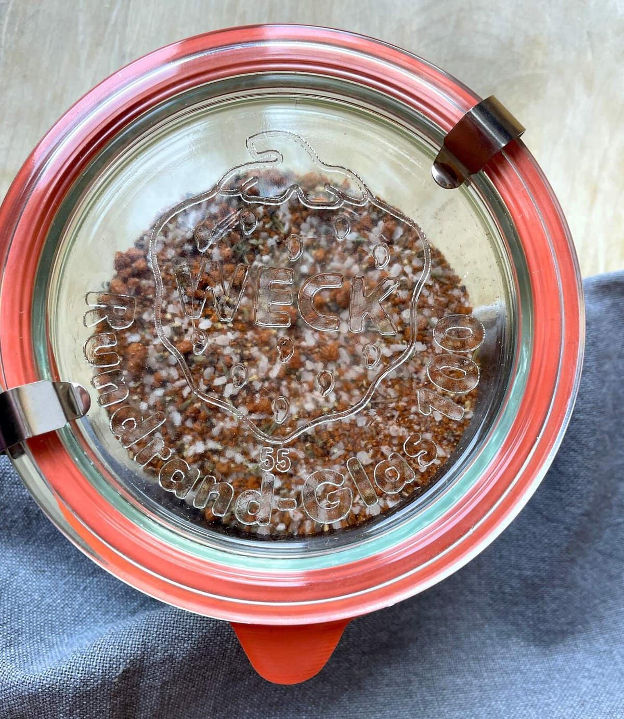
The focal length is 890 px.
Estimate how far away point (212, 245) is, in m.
0.173
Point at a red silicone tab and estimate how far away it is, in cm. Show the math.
Location: (289, 649)
Endpoints: (245, 652), (337, 642)
Size in the image = sqrt((337 - 245)^2 + (652 - 642)^2) = 93 px
Physical size: about 1.7 cm
Distance from the camera = focal length * physical size / size in the image = 890 * 1.7 / 93 = 16.3 cm
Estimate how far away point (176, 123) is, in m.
0.175
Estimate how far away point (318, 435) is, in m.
0.174
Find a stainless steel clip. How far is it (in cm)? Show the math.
Location: (475, 142)
Endpoints: (436, 182), (507, 109)
Size in the image = sqrt((507 - 436)^2 + (182 - 109)^2) = 102 px
Physical size: about 1.8 cm
Distance from the camera = focal length * physical size / size in the image = 890 * 1.8 / 102 = 15.7 cm
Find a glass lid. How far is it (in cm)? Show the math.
Location: (277, 310)
Endpoints: (76, 187), (486, 435)
Size in the image = sqrt((486 - 76)^2 + (435 - 187)^2) = 479 px
Physical size: about 9.3 cm
Distance from the camera = focal length * physical size / size in the image = 890 * 9.3 / 479 = 17.3 cm
